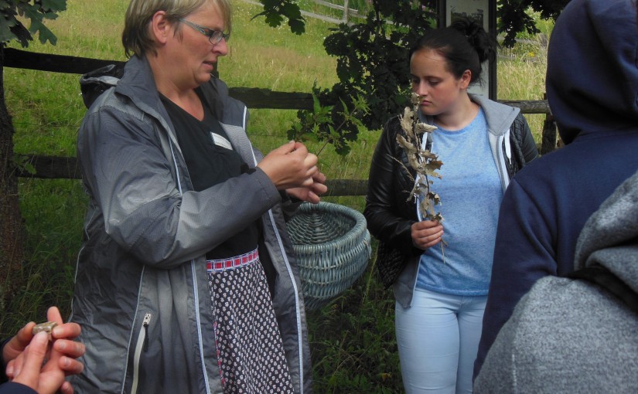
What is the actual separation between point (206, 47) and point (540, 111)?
18.3 feet

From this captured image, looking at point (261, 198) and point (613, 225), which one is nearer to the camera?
point (613, 225)

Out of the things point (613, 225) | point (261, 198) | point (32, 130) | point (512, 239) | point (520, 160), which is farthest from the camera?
point (32, 130)

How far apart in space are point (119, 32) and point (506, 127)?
619cm

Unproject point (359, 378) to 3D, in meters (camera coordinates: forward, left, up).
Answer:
(3.94, -0.24, -1.10)

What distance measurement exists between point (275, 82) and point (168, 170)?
599cm

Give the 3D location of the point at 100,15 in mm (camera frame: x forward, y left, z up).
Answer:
(7883, 2650, 2196)

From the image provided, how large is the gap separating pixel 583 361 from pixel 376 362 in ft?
11.0

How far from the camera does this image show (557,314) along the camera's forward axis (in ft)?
3.06

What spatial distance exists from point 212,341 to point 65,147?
419 centimetres

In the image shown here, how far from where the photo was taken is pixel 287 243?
2316mm

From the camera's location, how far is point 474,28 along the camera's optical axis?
3.35m

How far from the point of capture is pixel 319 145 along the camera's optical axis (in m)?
6.34

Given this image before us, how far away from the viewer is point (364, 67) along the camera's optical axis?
14.5 ft

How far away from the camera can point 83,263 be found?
2.02 metres

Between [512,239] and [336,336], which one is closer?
[512,239]

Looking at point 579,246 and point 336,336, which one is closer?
point 579,246

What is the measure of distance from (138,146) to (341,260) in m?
1.13

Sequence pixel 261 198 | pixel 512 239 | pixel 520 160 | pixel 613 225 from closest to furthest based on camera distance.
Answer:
pixel 613 225, pixel 512 239, pixel 261 198, pixel 520 160

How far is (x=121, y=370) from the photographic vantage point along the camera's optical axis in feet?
6.26

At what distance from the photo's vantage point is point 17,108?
20.2ft

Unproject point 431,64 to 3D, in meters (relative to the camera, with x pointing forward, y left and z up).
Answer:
(2.74, -0.48, 0.56)

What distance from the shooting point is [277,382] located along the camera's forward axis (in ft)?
7.32
